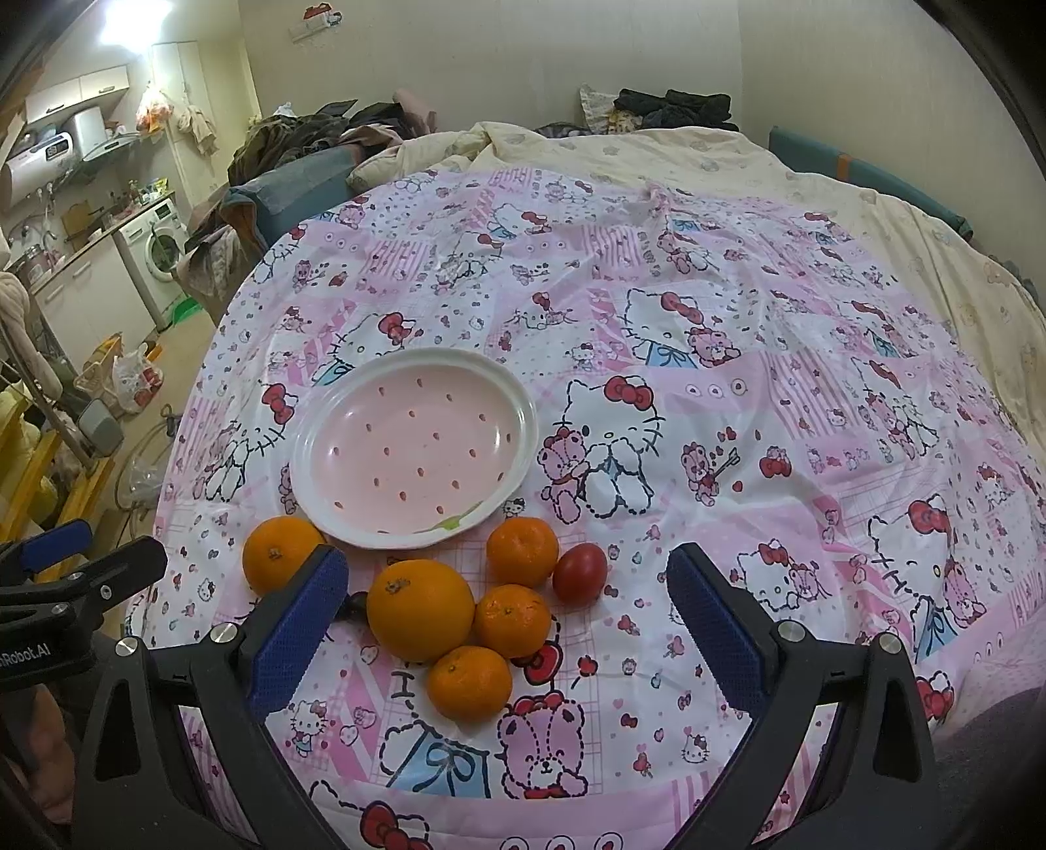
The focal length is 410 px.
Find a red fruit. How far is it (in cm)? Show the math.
Pixel: (579, 577)
Edge pixels: (552, 574), (607, 574)
Size in pixels = 607 - 552 = 55 px
True size ≈ 3.1 cm
Depth = focal length × true size / size in pixels = 410 × 3.1 / 55 = 23.1 cm
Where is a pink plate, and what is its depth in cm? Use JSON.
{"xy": [412, 450], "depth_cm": 32.2}
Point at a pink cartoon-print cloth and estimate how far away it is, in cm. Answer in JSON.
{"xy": [739, 385], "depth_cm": 31.0}
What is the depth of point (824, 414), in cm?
27.2
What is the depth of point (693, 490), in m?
0.27
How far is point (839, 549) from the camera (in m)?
0.21
